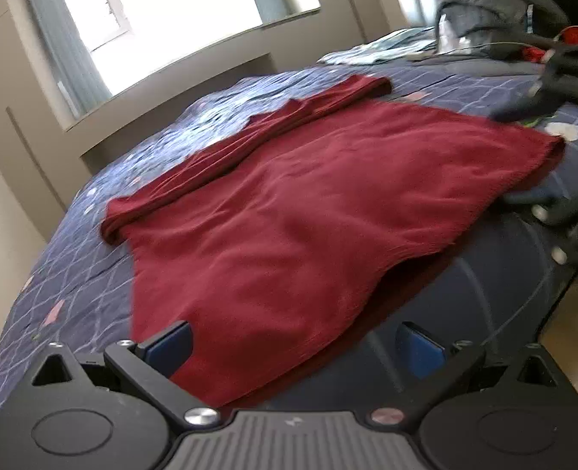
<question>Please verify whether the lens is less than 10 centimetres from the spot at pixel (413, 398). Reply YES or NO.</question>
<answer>YES.</answer>
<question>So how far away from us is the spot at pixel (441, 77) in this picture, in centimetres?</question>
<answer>46.5 centimetres.</answer>
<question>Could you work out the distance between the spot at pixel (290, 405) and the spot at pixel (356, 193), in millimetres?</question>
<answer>137 millimetres.</answer>
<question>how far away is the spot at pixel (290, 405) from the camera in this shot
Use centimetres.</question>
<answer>13.9 centimetres.</answer>
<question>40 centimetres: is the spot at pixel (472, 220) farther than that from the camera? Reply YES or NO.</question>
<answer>NO.</answer>
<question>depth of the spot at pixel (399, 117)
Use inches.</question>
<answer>12.3 inches.</answer>
